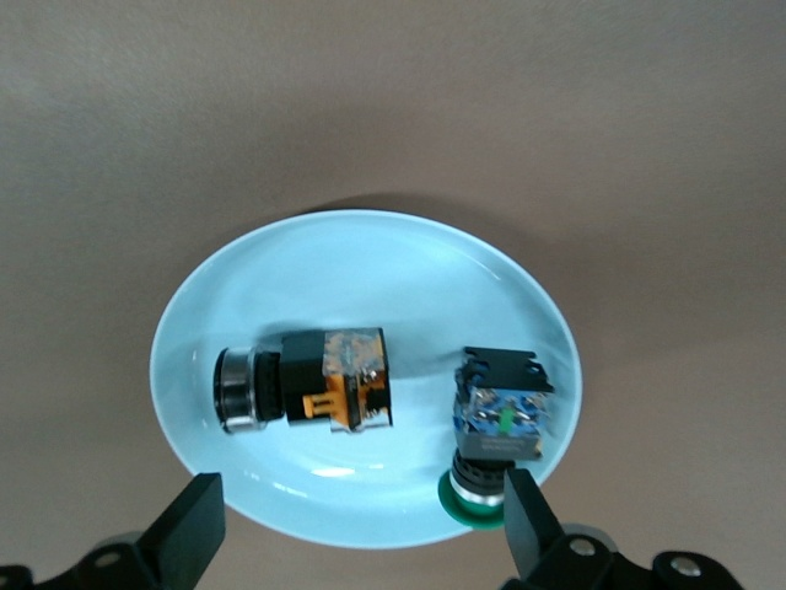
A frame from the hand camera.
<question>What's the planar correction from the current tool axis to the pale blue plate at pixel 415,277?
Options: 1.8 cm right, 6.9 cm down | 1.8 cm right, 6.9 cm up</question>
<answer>1.8 cm right, 6.9 cm up</answer>
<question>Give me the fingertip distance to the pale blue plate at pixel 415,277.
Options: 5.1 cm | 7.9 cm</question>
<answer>7.9 cm</answer>
